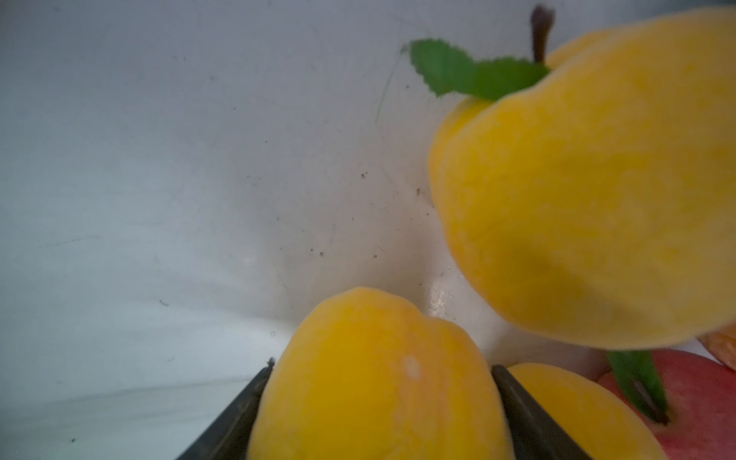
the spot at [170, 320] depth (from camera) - 11 centimetres
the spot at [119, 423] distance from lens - 12 centimetres
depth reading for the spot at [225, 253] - 10 centimetres
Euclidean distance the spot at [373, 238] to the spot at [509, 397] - 7 centimetres
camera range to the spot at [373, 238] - 11 centimetres
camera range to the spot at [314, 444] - 5 centimetres
